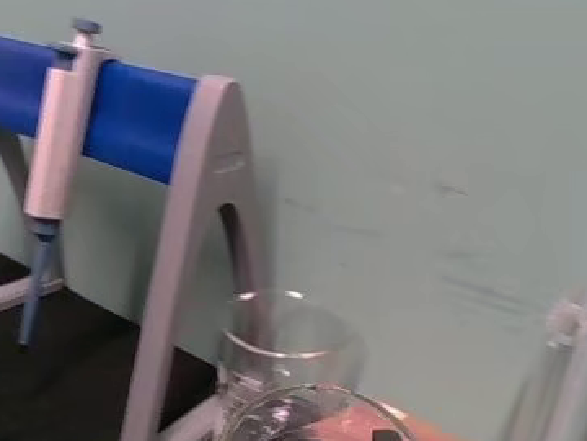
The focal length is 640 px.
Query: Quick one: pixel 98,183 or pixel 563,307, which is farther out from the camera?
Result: Pixel 98,183.
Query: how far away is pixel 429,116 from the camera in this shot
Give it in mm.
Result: 416 mm.
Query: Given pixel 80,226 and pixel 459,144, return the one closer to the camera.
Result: Pixel 459,144.
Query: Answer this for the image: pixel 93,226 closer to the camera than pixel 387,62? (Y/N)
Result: N.
